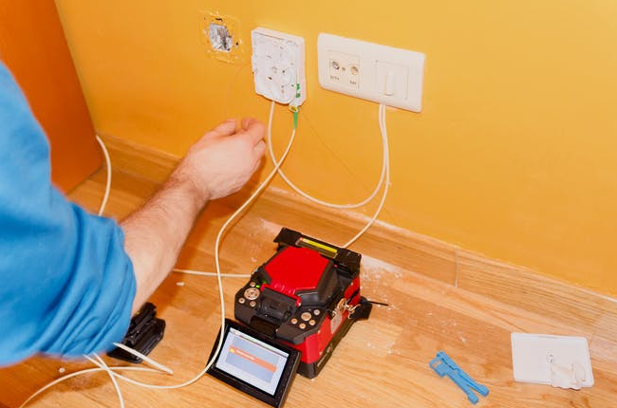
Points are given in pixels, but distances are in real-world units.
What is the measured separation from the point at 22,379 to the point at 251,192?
1.54 feet

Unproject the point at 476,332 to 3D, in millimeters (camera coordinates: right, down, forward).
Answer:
(244, 187, 934)

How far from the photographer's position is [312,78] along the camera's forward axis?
3.14ft

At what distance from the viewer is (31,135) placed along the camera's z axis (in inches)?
20.2

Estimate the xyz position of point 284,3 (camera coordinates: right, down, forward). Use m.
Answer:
(-0.03, -0.29, 0.91)

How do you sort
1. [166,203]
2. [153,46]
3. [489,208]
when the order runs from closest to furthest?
1. [166,203]
2. [489,208]
3. [153,46]

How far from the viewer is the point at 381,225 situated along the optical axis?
105 centimetres

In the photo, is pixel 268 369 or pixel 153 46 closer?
pixel 268 369

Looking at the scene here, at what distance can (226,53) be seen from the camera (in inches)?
40.1

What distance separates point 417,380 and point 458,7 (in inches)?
19.4

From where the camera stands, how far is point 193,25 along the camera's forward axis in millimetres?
1026

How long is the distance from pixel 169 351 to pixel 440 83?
540mm

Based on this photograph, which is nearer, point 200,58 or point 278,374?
point 278,374

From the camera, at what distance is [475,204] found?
932 millimetres

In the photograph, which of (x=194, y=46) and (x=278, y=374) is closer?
(x=278, y=374)

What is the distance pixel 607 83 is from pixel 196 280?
66cm

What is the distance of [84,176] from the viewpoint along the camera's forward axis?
129 centimetres

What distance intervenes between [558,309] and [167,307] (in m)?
0.59

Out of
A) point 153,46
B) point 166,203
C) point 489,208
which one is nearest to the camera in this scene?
point 166,203

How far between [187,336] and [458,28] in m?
0.58

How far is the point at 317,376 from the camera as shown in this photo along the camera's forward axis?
0.89 meters

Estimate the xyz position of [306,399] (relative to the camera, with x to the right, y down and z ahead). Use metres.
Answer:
(0.00, 0.26, 0.86)

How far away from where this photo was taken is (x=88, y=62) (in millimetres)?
1203
